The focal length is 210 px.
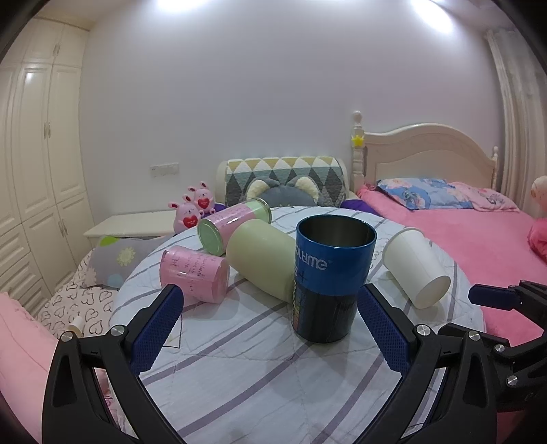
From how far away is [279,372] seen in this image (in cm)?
14.7

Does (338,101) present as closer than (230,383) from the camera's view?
No

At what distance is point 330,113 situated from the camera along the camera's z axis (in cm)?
114.1

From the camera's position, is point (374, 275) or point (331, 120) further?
point (331, 120)

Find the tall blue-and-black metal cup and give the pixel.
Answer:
(330, 278)

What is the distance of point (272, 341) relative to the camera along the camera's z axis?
182 millimetres

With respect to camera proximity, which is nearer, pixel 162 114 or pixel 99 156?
pixel 162 114

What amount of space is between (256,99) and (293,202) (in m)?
0.699

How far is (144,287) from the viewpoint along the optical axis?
0.839ft

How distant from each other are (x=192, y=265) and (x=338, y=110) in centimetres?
129.4

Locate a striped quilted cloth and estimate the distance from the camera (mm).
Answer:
(239, 359), 162 mm

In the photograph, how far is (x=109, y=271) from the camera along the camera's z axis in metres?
0.867

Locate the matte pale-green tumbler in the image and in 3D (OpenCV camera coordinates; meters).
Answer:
[263, 260], at (-0.006, 0.039, 0.231)

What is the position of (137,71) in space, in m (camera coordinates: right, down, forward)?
(-0.978, -1.139, 1.024)

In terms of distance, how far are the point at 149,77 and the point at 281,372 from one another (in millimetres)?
1722

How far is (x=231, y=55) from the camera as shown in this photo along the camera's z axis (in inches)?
39.62

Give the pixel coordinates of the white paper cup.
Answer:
(415, 266)

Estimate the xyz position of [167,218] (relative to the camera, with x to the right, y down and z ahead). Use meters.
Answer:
(-0.679, -0.045, 1.304)

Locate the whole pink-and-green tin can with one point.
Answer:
[236, 222]

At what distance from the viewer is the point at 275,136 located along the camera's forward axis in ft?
4.004

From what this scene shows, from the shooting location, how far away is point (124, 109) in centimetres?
113.9

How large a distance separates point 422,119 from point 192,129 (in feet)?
5.354
